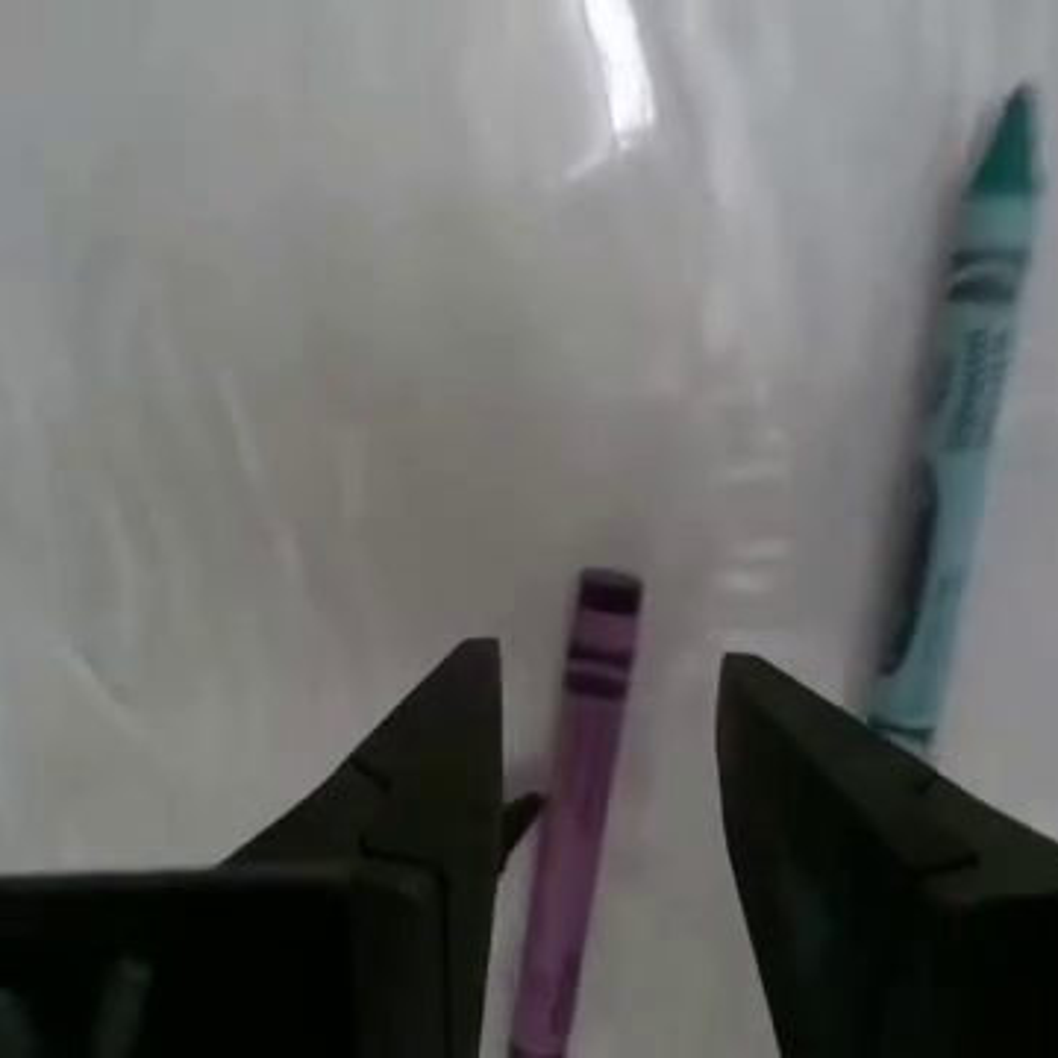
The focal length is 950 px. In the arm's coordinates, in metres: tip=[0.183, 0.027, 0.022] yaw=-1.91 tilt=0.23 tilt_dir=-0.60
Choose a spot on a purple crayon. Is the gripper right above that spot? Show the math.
Purple crayon: at (574, 777)
Where the gripper would land: (604, 663)
Gap right in the image ≈ -0.003 m
Gap up in the image ≈ -0.016 m
Image right, in the arm's axes = (cos(yaw), sin(yaw)) = (cos(-1.91), sin(-1.91)) = (-0.333, -0.943)
Image up, in the arm's axes = (-sin(yaw), cos(yaw)) = (0.943, -0.333)
Move = gap right × image right + gap up × image up = -0.003 × (-0.333, -0.943) + (-0.016) × (0.943, -0.333) = (-0.014, 0.008) m
Goal = tip + move = (0.183, 0.027) + (-0.014, 0.008) = (0.169, 0.035) m
Distance to move = √((-0.014)² + 0.008²) = 0.016 m
Lined up (within 0.02 m)? 0.016 < 0.02, so yes
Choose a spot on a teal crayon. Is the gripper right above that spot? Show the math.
Teal crayon: at (953, 442)
Where the gripper would land: (604, 663)
Gap right in the image ≈ 0.045 m
Gap up in the image ≈ 0.029 m
Image right, in the arm's axes = (cos(yaw), sin(yaw)) = (cos(-1.91), sin(-1.91)) = (-0.333, -0.943)
Image up, in the arm's axes = (-sin(yaw), cos(yaw)) = (0.943, -0.333)
Move = gap right × image right + gap up × image up = 0.045 × (-0.333, -0.943) + 0.029 × (0.943, -0.333) = (0.012, -0.052) m
Goal = tip + move = (0.183, 0.027) + (0.012, -0.052) = (0.195, -0.025) m
Distance to move = √(0.012² + (-0.052)²) = 0.053 m
Lined up (within 0.02 m)? 0.053 ≥ 0.02, so no
